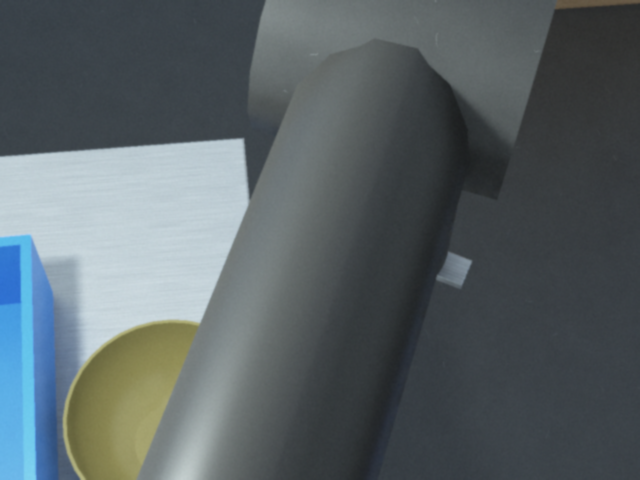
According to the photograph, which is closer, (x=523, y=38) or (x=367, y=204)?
(x=367, y=204)

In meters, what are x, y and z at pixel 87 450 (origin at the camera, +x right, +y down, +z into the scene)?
(-0.201, 0.182, 1.098)

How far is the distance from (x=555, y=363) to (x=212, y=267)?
3.455ft

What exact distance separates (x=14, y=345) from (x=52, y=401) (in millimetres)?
78

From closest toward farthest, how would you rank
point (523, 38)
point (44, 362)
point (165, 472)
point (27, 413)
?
point (165, 472) < point (523, 38) < point (27, 413) < point (44, 362)

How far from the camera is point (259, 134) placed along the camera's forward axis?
7.619 ft

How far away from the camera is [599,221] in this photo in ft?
7.406

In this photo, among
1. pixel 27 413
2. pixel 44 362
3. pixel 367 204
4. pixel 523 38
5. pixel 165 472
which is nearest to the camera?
pixel 165 472

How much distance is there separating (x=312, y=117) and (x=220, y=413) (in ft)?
0.412

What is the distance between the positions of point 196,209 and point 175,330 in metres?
0.166

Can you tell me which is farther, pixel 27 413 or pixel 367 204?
pixel 27 413

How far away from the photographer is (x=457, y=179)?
478mm

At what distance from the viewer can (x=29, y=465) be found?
1.002 m

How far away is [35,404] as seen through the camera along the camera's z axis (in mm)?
1032

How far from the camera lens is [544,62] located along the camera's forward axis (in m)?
2.412

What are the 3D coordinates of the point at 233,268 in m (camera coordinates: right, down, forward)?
(-0.030, 0.010, 0.437)

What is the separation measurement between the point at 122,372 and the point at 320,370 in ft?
2.487

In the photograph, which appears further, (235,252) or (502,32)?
(502,32)

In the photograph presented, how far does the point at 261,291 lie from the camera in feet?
1.377

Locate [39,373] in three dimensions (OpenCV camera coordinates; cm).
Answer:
(-23.7, 11.3, 106.9)

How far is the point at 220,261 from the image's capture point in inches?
48.20

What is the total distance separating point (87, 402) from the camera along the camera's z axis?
43.76 inches

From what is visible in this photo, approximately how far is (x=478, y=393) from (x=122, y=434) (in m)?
1.066
